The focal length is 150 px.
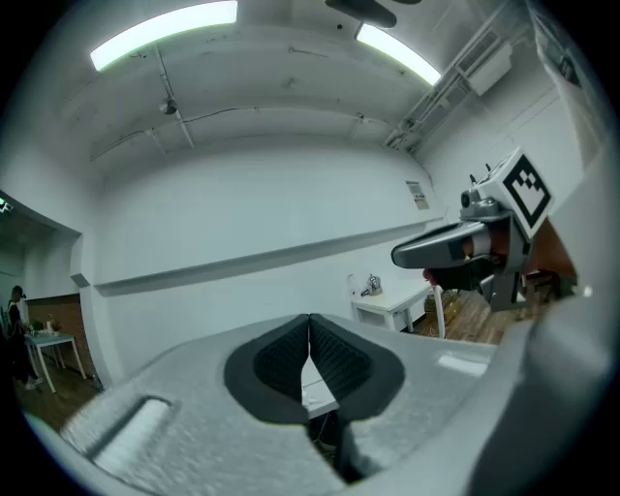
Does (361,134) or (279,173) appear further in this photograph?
(361,134)

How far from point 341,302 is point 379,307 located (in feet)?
1.651

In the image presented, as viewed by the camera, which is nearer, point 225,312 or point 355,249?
point 225,312

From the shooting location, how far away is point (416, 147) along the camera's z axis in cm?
240.0

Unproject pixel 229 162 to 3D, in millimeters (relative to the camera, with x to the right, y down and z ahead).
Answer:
(-965, -1016, 1494)

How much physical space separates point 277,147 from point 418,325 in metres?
3.156

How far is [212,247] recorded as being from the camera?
4.104 ft

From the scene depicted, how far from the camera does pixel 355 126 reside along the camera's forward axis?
5.999 ft

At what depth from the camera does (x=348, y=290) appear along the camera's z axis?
5.241 feet

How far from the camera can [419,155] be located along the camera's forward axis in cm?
243.6

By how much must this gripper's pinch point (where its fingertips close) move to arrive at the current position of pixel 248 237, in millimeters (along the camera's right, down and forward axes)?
(-596, -135, 1246)

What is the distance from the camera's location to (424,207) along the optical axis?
6.992 feet

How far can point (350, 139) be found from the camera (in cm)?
203.6

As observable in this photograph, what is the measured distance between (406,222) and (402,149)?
1894 mm

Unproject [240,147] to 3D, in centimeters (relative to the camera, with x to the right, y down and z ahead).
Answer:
(-88.2, -127.6, 157.7)

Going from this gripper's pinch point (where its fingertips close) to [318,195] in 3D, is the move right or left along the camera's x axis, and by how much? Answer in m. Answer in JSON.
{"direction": "right", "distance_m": 0.098}

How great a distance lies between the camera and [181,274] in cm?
124.4

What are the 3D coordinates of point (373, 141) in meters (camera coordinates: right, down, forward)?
(1.191, -1.937, 2.241)

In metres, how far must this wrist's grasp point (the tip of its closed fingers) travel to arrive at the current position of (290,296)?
1.431

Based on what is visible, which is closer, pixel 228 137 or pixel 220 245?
pixel 220 245

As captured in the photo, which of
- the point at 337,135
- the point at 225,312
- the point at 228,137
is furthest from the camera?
the point at 337,135

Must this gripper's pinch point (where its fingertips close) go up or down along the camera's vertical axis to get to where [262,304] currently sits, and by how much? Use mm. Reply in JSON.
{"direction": "down", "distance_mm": 532}

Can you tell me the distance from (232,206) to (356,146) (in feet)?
7.029

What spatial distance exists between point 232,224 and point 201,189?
0.595 m

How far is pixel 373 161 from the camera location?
81.98 inches

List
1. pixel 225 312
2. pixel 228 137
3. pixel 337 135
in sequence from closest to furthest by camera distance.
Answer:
pixel 225 312 < pixel 228 137 < pixel 337 135
